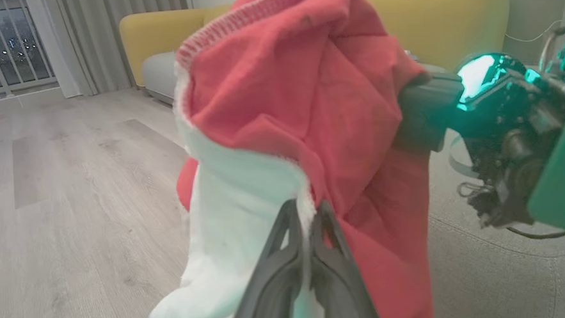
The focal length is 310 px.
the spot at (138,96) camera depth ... 2.9 meters
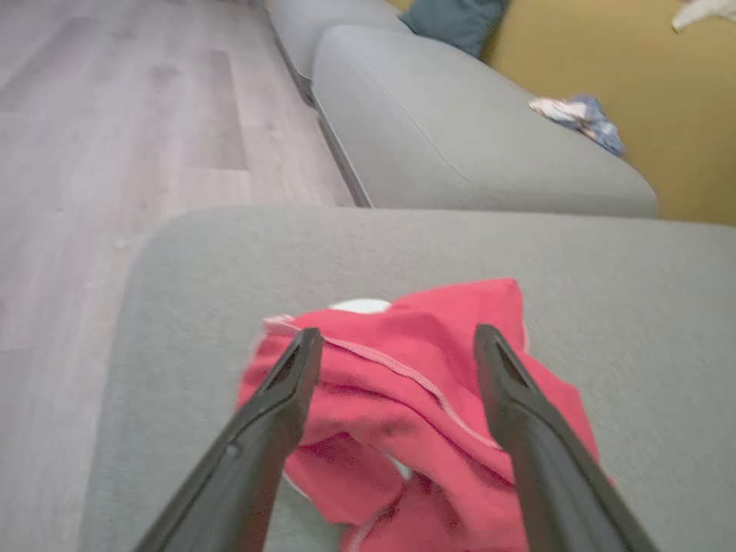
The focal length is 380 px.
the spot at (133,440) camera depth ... 0.2 meters
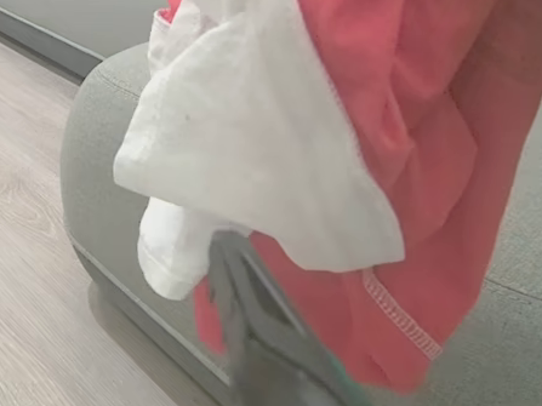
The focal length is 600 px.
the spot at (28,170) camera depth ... 1.0 meters
